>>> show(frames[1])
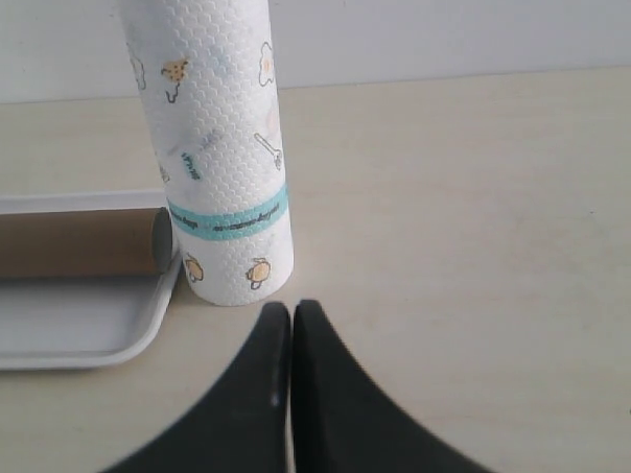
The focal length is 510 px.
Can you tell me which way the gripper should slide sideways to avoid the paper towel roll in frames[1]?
right

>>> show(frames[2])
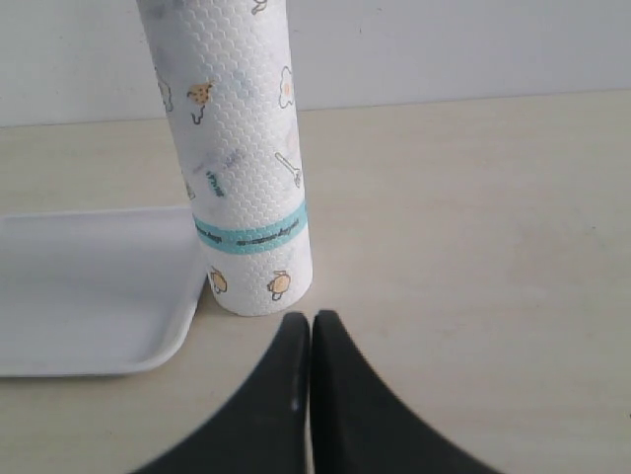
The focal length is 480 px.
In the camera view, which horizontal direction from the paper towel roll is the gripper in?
right

